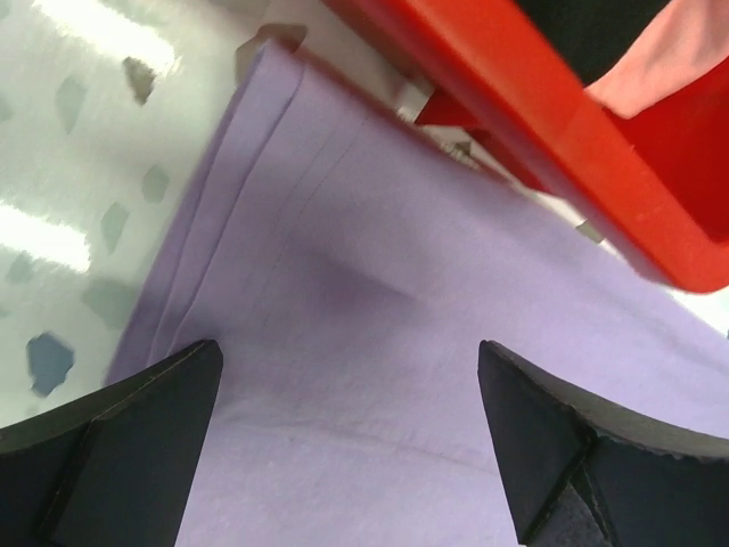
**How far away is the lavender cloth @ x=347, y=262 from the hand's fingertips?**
approximately 32 millimeters

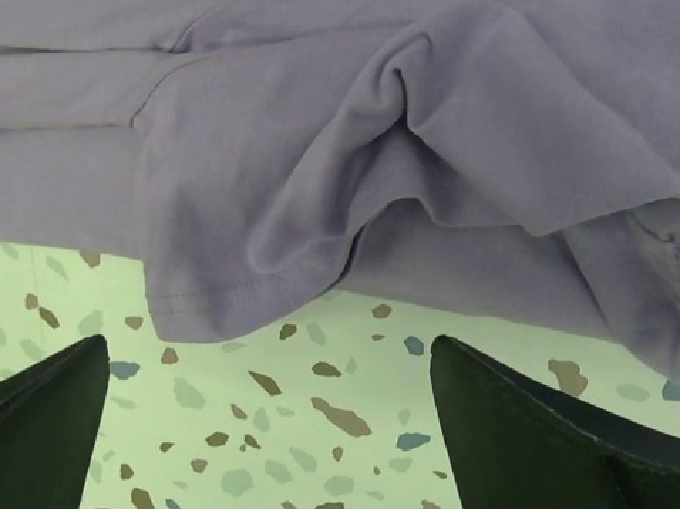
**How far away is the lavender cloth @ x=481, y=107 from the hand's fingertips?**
approximately 93 millimeters

